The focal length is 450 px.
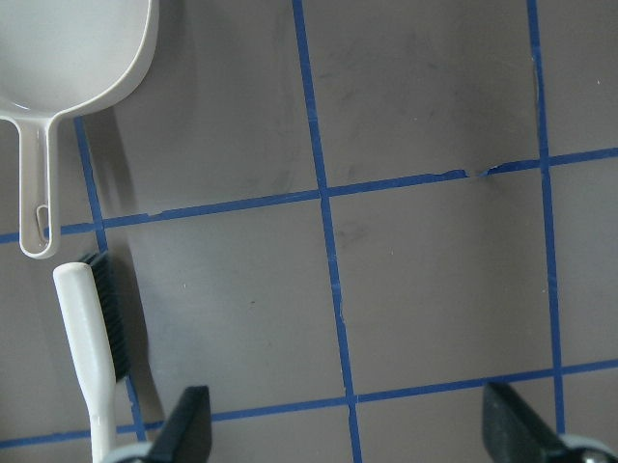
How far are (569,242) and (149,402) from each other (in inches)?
19.86

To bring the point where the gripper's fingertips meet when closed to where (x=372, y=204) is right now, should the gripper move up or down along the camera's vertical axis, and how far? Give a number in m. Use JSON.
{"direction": "up", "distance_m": 0.085}

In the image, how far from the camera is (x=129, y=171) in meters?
0.473

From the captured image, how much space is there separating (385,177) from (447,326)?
0.183 metres

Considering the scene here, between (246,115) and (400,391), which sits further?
(400,391)

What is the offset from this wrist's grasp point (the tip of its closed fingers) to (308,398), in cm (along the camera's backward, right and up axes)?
(-35.2, -1.8, -13.6)

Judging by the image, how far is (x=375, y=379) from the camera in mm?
509

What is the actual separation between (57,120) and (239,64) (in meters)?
0.181

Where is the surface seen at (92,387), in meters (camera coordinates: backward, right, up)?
(-0.445, -0.223, -0.159)

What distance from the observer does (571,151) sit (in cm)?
47.5

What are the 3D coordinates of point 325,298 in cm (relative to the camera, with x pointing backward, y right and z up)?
(-49.5, 1.2, -7.8)

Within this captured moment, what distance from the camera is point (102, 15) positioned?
1.478ft

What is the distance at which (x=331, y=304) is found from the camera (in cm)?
49.6

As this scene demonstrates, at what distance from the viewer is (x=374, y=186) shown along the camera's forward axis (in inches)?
18.82

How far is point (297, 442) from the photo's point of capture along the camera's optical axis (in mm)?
519

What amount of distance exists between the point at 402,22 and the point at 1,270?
504 mm

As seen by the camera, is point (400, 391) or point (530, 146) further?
point (400, 391)

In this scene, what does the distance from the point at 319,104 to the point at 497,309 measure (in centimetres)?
29.9

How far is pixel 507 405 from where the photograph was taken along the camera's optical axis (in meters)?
0.128

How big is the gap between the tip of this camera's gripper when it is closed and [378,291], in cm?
34.1

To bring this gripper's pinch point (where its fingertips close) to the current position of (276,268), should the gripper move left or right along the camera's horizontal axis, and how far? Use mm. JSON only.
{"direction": "left", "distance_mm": 53}

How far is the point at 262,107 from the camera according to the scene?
0.465 meters

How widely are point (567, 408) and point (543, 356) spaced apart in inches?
2.89

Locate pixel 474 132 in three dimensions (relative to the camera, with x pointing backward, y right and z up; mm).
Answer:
(-471, 169, 101)

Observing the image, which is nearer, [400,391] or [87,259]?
[87,259]
